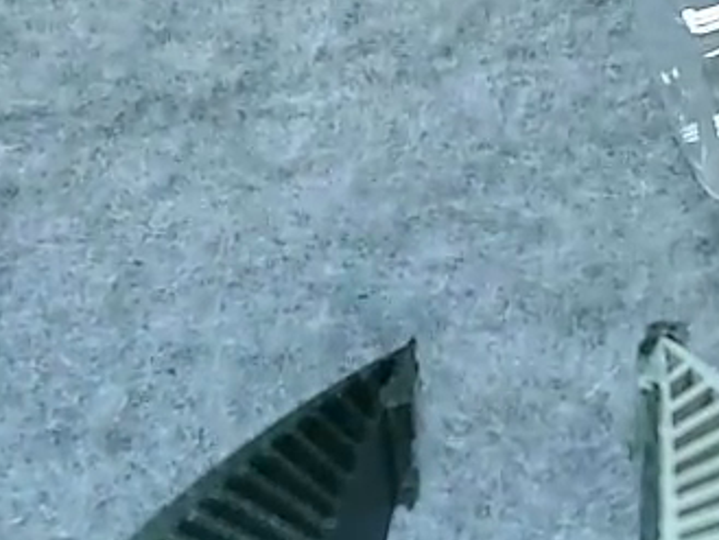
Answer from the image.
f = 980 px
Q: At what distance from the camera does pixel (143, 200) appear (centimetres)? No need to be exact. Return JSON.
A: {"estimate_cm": 21}
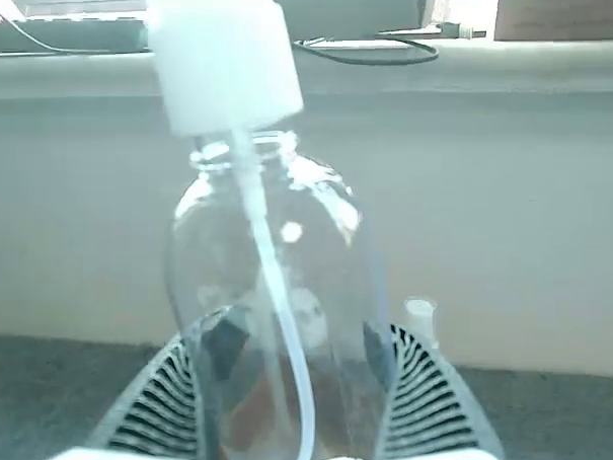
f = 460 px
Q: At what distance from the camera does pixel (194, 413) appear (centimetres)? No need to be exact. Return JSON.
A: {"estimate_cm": 12}
